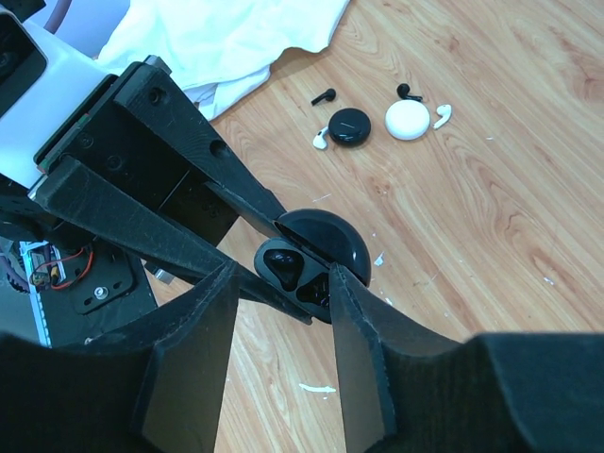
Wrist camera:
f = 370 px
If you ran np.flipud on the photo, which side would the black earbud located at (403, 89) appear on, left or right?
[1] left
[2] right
[2] right
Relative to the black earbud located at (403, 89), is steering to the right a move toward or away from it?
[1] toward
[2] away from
[1] toward
